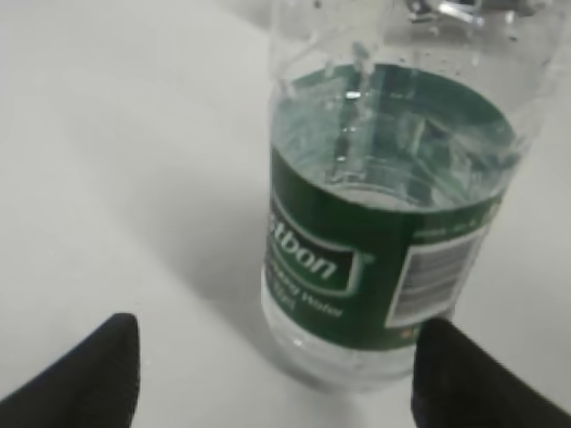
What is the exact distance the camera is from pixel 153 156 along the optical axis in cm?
24.8

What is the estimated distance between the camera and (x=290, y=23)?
0.37 m

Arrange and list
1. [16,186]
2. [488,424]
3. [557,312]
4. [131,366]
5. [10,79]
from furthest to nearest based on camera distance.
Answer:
[10,79] → [16,186] → [557,312] → [131,366] → [488,424]

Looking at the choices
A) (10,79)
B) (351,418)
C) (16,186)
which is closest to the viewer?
(351,418)

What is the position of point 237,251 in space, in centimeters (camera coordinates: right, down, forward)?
(-1.8, 1.5, 20.4)

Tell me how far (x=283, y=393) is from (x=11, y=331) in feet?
0.29

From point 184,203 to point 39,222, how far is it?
0.06 m

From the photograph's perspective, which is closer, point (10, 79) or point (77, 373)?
point (77, 373)

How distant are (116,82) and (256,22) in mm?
118

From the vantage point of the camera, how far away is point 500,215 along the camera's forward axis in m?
0.22

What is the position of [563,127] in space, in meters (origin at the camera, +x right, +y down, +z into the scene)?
(0.143, -0.045, 0.279)

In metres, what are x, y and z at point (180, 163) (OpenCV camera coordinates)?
(-0.049, -0.024, 0.245)

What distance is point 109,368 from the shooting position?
9.9cm

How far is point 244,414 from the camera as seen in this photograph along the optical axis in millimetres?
154

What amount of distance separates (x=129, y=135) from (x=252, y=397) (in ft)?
0.50

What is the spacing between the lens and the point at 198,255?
201mm

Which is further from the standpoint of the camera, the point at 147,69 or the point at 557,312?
the point at 147,69

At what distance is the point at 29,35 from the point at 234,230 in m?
0.22

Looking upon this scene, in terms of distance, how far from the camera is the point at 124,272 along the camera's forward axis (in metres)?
0.19

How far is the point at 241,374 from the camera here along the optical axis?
164 millimetres

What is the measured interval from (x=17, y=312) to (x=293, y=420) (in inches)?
3.81

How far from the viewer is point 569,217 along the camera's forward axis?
8.89 inches

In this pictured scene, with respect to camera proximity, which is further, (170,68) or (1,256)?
(170,68)
